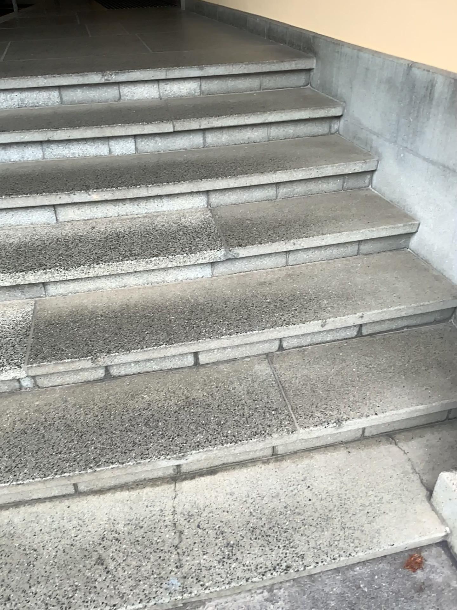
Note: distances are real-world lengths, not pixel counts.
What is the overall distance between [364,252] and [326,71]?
0.96 metres

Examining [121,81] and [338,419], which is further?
[121,81]

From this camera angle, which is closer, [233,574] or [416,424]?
[233,574]

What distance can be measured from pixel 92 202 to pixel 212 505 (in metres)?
1.22

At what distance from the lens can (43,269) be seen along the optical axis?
5.88ft

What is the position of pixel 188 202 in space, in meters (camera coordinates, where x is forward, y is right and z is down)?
(2.09, -0.16, -0.40)

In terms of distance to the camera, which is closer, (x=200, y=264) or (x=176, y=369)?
(x=176, y=369)

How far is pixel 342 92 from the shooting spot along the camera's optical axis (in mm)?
2303

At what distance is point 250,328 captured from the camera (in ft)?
5.60

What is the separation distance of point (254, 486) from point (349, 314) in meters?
0.66

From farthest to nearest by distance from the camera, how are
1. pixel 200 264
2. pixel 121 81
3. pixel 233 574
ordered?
pixel 121 81 → pixel 200 264 → pixel 233 574

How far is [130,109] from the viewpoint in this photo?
2.31 metres

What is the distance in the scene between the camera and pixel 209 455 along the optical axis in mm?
1486

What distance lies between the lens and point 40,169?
211 centimetres

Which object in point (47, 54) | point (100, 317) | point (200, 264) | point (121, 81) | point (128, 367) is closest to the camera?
point (128, 367)

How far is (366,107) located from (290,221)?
2.01 feet

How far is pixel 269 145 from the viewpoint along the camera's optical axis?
7.54 feet

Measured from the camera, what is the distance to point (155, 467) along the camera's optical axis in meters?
1.48

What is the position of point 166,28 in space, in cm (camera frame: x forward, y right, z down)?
(327, -39, -175)

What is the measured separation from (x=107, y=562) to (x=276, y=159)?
1.65 m

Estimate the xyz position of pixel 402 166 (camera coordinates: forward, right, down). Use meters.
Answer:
(1.99, 0.69, -0.52)

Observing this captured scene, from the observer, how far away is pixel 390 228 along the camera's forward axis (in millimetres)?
1982

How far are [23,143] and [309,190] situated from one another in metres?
1.24
